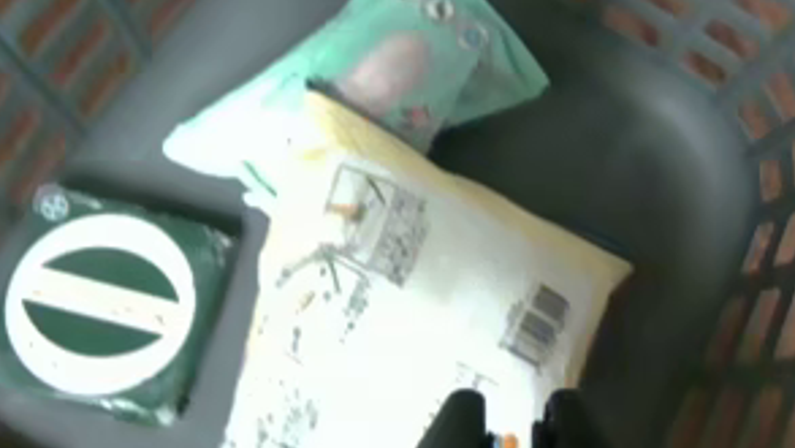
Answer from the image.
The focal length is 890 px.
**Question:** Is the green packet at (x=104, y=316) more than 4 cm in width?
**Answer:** Yep.

